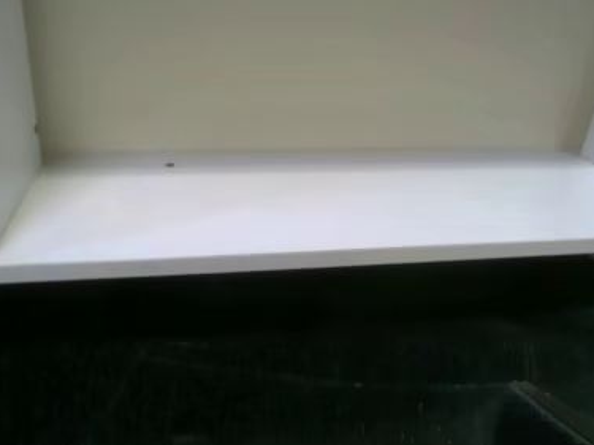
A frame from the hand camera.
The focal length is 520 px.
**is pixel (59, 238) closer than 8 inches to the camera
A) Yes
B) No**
B

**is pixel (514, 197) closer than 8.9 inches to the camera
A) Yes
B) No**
B

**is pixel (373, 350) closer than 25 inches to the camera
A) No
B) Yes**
B

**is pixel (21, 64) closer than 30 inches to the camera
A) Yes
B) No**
A

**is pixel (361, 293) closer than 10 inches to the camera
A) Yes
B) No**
B

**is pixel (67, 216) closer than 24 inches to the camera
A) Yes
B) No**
A

